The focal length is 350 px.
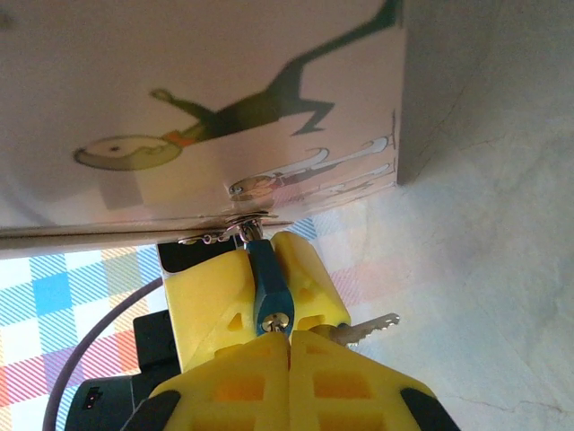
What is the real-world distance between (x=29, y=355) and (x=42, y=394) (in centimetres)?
9.6

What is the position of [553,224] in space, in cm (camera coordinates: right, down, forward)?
(8.2, 0.2, 10.6)

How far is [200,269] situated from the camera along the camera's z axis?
114 millimetres

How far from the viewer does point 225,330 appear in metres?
0.102

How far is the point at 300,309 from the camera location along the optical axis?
0.110 m

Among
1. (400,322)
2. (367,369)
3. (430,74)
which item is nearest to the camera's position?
(367,369)

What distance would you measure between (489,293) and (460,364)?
74 mm

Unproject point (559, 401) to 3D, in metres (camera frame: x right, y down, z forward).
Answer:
(0.100, 0.067, 0.126)

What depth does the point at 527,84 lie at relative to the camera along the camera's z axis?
102 mm

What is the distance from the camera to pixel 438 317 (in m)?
0.217

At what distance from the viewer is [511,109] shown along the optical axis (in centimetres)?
11.0

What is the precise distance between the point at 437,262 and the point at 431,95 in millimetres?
92

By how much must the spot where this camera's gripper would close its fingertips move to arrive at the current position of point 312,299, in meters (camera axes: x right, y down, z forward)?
(0.008, -0.009, 0.017)

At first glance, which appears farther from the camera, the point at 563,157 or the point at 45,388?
the point at 45,388

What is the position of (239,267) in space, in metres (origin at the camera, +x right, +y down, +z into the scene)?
(-0.013, 0.015, 0.106)

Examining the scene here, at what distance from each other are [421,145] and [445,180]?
0.025m

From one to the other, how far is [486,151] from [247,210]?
0.089 meters

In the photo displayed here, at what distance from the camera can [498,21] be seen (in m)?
0.105

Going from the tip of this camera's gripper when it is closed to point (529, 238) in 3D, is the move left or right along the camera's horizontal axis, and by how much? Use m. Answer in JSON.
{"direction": "right", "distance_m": 0.082}

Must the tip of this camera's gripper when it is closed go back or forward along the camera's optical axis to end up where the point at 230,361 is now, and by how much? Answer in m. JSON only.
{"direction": "back", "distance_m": 0.019}

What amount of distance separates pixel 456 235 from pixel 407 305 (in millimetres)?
120

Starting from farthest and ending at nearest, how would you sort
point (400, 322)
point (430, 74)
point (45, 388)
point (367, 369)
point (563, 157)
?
1. point (45, 388)
2. point (400, 322)
3. point (430, 74)
4. point (563, 157)
5. point (367, 369)

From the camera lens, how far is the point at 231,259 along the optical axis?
108 mm

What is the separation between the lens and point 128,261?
33.48 inches

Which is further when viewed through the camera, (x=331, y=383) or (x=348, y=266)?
(x=348, y=266)

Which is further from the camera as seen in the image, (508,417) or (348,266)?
(348,266)

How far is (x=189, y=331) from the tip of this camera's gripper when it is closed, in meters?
0.033
